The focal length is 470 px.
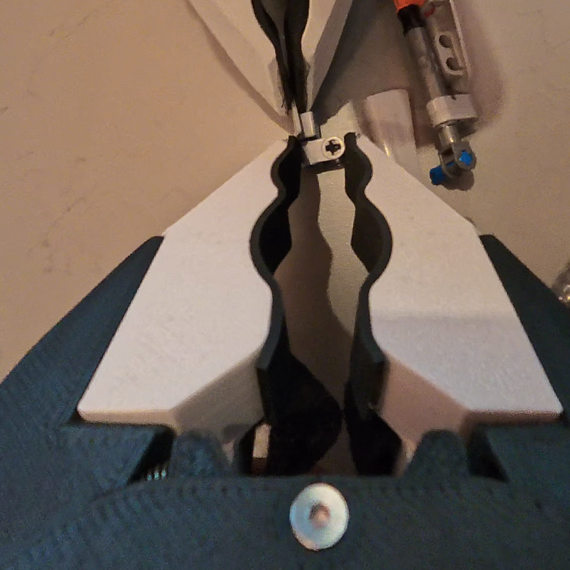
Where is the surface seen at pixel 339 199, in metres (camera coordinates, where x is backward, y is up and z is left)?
(-0.148, 0.029, -0.018)

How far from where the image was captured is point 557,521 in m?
0.053

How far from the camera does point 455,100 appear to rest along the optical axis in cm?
12.6

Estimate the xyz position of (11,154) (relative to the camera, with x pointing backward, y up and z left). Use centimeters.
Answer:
(-17.4, 5.0, 9.9)

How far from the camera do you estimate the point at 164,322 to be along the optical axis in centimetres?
8.0

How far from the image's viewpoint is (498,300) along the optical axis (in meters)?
0.079

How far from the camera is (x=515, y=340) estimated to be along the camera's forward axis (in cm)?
7.3

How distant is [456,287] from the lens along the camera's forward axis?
8.2 centimetres

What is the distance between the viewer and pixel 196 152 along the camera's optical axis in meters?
0.158

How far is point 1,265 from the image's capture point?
0.177 metres

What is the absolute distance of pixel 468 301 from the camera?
79 millimetres

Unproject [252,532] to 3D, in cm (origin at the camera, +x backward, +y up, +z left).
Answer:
(-5.5, -2.4, 0.3)
